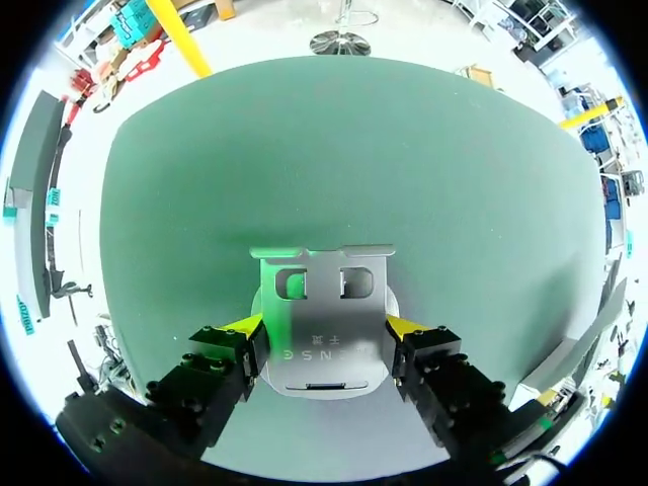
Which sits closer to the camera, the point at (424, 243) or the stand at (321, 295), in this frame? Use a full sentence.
In this photo, of the point at (424, 243) and the stand at (321, 295), the one closer to the camera is the stand at (321, 295).

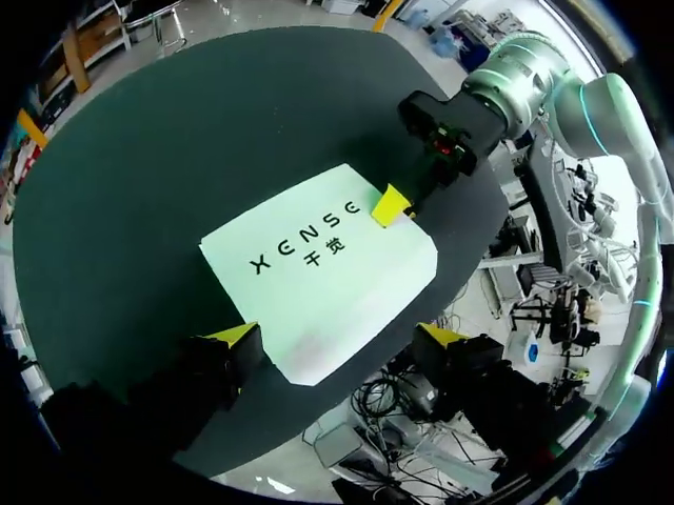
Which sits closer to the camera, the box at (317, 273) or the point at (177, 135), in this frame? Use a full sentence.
In this photo, of the box at (317, 273) and the point at (177, 135), the one closer to the camera is the box at (317, 273).

